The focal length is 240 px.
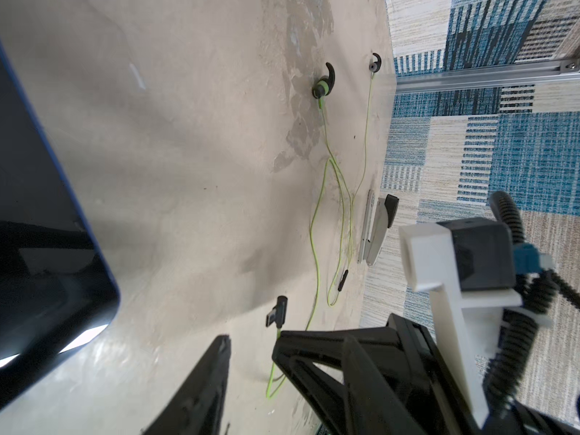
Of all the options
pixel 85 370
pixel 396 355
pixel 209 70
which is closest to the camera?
pixel 85 370

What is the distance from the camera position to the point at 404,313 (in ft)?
2.190

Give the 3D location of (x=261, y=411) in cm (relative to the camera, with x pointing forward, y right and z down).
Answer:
(21.3, -2.4, 15.7)

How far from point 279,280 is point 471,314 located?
0.134 meters

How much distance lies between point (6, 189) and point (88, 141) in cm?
2.6

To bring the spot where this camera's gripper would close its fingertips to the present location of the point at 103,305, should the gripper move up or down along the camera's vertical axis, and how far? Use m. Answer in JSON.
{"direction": "up", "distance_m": 0.018}

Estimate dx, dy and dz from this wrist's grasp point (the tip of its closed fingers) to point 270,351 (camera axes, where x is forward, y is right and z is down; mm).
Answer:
(117, -18, 60)

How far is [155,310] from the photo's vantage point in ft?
0.375

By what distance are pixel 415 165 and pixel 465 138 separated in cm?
12.8

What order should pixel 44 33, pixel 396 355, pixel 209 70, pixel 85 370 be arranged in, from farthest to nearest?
pixel 396 355 → pixel 209 70 → pixel 85 370 → pixel 44 33

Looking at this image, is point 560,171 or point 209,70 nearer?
point 209,70

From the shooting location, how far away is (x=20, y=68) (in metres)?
0.068

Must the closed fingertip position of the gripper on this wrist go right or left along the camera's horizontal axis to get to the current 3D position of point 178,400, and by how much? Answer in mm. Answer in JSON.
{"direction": "left", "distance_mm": 31}

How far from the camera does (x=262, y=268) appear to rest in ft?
0.609

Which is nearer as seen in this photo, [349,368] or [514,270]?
[349,368]

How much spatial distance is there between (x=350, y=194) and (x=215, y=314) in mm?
277

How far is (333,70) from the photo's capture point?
245 millimetres

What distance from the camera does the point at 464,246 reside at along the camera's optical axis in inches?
4.78

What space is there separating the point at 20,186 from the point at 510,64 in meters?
0.842

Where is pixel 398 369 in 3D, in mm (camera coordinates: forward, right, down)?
(141, 62, 81)

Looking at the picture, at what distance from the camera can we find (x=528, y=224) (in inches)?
21.61

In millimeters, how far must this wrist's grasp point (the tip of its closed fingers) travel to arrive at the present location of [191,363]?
74

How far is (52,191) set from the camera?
0.242 feet

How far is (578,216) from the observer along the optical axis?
0.511 meters

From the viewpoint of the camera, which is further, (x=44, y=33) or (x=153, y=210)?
(x=153, y=210)

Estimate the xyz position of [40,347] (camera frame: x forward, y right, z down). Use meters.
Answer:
(0.077, -0.077, 0.038)

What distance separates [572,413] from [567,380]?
61 mm
